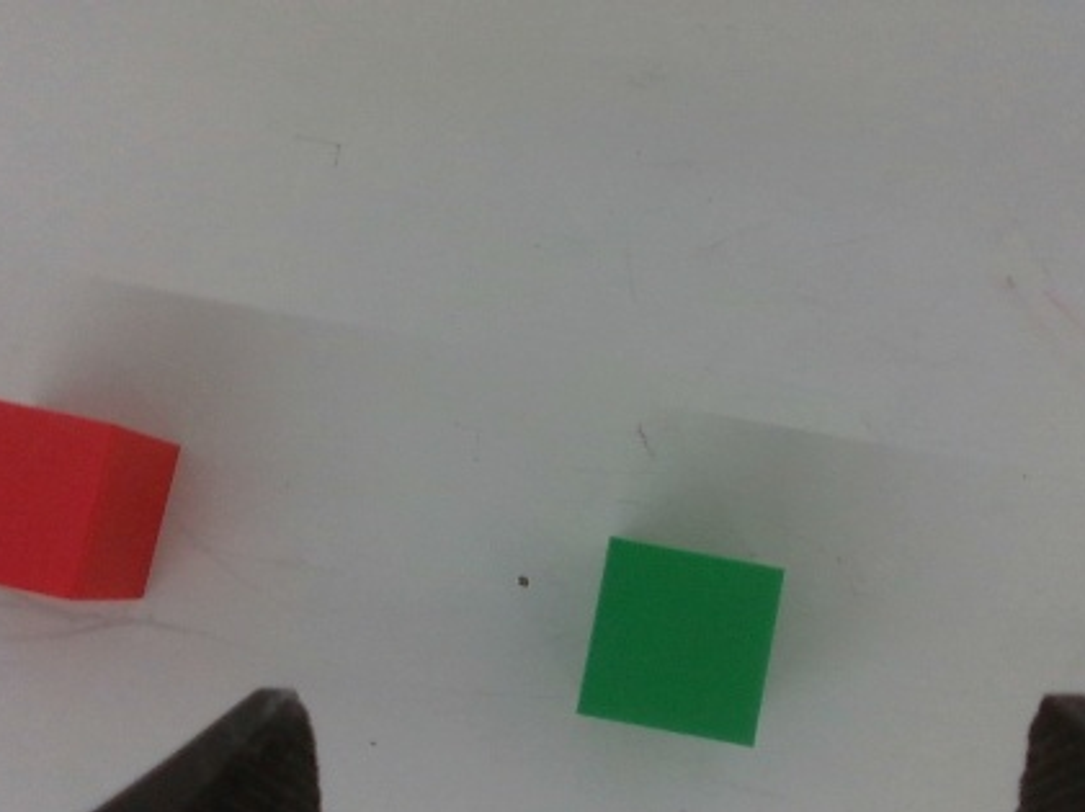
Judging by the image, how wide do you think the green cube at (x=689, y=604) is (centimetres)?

I'd put it at 5 centimetres.

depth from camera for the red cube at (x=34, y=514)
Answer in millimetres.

That's 307 millimetres.

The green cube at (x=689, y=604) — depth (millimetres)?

Roughly 322 millimetres.

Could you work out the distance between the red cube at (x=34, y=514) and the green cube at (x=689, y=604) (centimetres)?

Somewhere around 18 centimetres.

